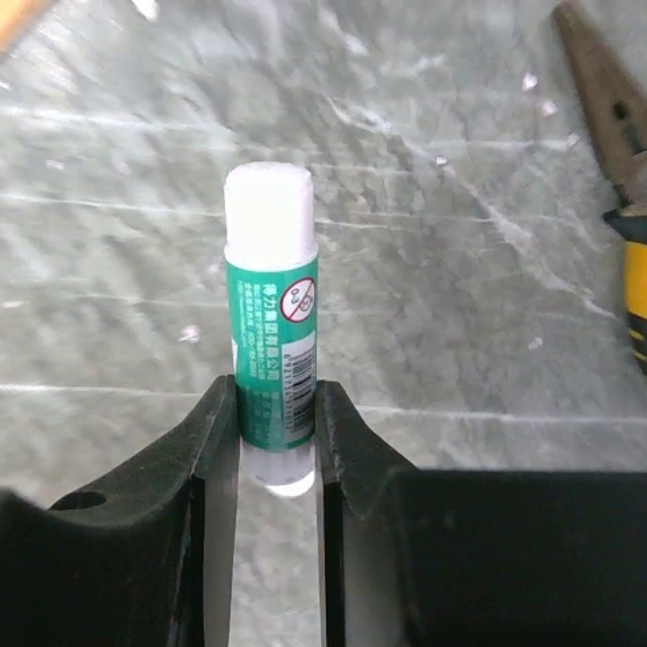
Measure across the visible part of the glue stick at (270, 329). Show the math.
Physical size ≈ 1.8 cm
Opposite edges: (232, 330), (316, 328)
Apparent size = √((316 - 232)² + (330 - 328)²) = 84 px
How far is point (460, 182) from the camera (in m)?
0.197
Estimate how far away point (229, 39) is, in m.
0.181
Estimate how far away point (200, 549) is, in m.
0.090
